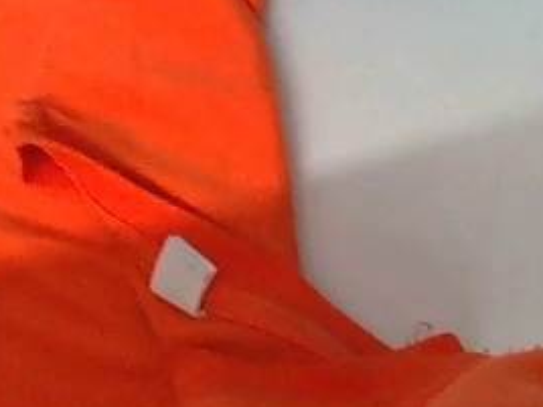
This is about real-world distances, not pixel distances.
What's the distance between pixel (11, 254) and pixel (306, 213)?
0.116m
Distance of pixel (371, 201) relative to pixel (402, 110)?
0.038m
depth from camera for pixel (371, 201)
0.287m
Tell me the distance from the viewpoint to pixel (306, 213).
0.294m
What's the distance from my viewpoint to pixel (11, 254)?
0.314m
